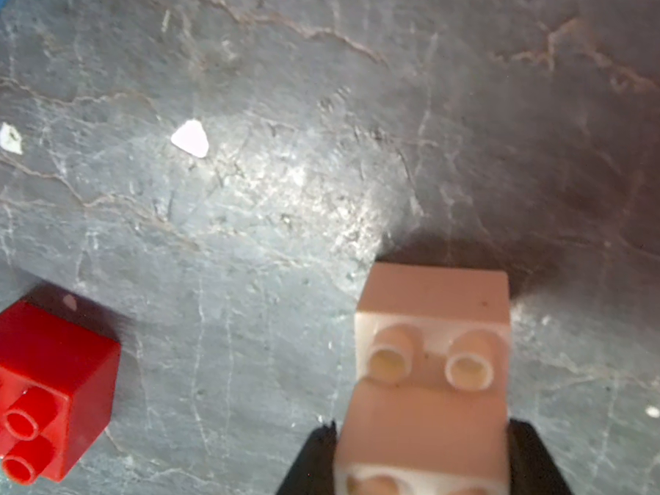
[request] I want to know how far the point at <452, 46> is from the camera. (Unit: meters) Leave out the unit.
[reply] 0.092
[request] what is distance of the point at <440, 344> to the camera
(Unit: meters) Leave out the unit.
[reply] 0.100
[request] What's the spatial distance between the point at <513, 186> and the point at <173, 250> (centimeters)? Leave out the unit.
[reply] 8.6
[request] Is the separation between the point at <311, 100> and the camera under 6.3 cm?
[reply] no
